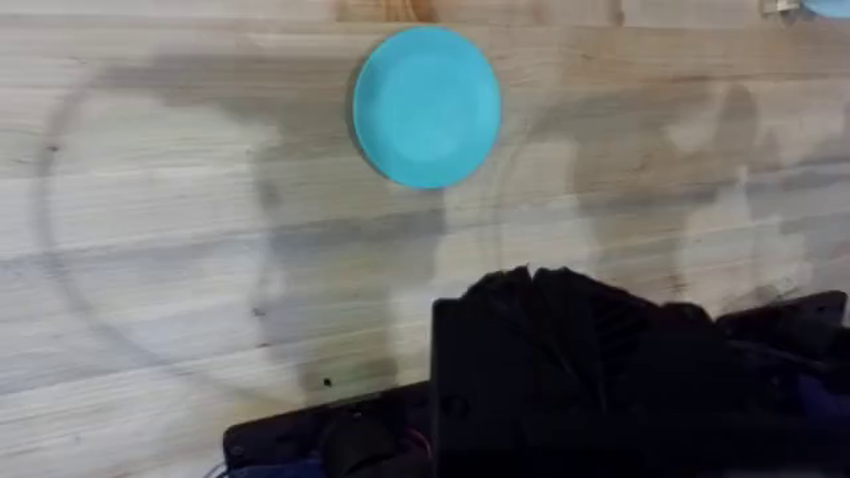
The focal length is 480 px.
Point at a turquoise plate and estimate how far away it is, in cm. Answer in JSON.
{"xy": [425, 108], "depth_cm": 35.6}
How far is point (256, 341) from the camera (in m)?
0.361
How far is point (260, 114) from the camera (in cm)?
32.6
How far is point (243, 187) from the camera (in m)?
0.333
